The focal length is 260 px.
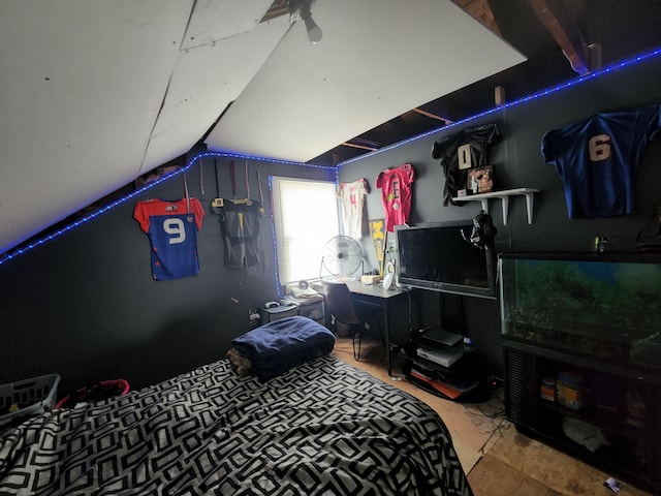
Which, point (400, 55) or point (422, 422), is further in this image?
point (400, 55)

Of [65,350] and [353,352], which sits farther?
[353,352]

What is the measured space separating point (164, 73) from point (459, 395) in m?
2.71

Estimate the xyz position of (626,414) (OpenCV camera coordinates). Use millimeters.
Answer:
(1633, 921, 1462)

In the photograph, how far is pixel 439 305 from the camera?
2.69 m

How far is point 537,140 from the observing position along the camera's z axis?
79.4 inches

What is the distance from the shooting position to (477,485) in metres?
1.47

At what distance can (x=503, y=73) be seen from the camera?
209cm

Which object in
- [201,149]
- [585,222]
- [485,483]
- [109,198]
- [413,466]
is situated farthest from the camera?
[201,149]

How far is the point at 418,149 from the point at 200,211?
2377 mm

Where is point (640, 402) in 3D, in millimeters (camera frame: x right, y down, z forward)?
(1662, 827, 1418)

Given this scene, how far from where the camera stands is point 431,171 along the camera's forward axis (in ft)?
8.93

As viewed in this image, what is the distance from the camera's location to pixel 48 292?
6.77 feet

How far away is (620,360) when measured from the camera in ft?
4.66

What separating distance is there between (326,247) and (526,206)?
83.6 inches

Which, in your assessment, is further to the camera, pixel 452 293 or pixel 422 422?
pixel 452 293

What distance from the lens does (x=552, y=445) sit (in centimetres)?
167

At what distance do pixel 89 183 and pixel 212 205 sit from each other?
4.34 feet

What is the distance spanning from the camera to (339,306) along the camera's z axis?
2.83 metres

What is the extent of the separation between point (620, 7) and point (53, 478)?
368 cm

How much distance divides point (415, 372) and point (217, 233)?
2448 mm

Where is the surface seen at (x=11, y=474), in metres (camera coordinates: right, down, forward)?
(-1.14, 0.81, 0.95)

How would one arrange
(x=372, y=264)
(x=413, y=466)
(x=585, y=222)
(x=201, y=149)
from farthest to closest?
(x=372, y=264), (x=201, y=149), (x=585, y=222), (x=413, y=466)
